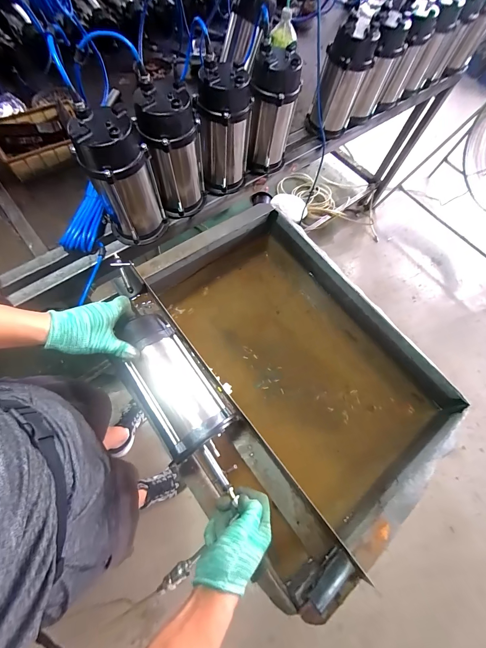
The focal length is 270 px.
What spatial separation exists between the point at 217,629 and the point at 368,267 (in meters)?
1.692

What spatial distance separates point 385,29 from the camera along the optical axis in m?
0.709

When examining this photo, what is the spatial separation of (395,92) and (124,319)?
3.766 ft

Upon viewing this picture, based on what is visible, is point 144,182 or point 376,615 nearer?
point 144,182

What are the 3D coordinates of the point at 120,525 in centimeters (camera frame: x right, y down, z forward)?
(-21.0, 34.5, 47.0)

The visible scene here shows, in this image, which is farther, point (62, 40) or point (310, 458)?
point (310, 458)

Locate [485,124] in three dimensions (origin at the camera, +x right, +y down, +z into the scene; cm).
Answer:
(121.3, -99.8, 136.9)

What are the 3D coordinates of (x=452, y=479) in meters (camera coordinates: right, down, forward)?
(0.959, 0.710, 1.252)

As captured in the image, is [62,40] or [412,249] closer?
[62,40]

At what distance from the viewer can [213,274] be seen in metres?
0.858

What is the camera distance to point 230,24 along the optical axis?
74.1 centimetres

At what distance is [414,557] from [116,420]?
133.0 cm

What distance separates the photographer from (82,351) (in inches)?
16.47

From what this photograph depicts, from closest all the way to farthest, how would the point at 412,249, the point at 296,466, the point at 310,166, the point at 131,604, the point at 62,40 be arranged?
the point at 62,40 → the point at 296,466 → the point at 131,604 → the point at 412,249 → the point at 310,166

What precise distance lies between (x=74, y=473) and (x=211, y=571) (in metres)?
0.216

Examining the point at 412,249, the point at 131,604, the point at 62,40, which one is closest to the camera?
the point at 62,40

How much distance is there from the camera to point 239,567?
0.340 m

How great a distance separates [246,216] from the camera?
751 millimetres

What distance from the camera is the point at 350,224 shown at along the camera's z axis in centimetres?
174.8

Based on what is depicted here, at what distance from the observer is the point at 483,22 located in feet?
3.158

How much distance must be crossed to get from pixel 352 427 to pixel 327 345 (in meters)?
0.234

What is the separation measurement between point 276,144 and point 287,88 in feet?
0.466

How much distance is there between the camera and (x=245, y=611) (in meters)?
1.036
